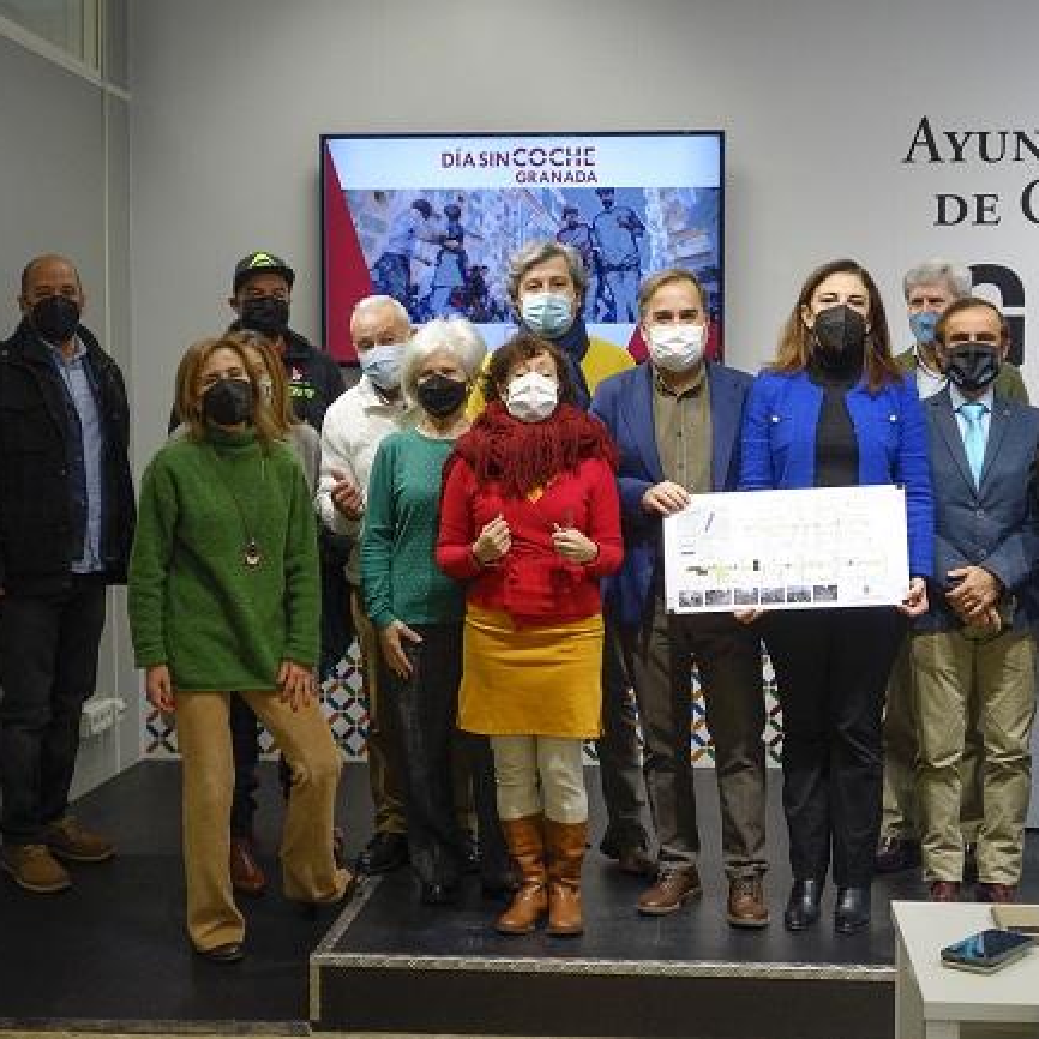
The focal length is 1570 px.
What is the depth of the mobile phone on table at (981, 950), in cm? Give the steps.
Opposite edges: (948, 966), (1027, 935)
True size ~ 10.7 cm
Size in the image = sqrt((1027 - 948)**2 + (966 - 935)**2) = 85 px
Depth = focal length * true size / size in the image = 1570 * 10.7 / 85 = 197.6 cm
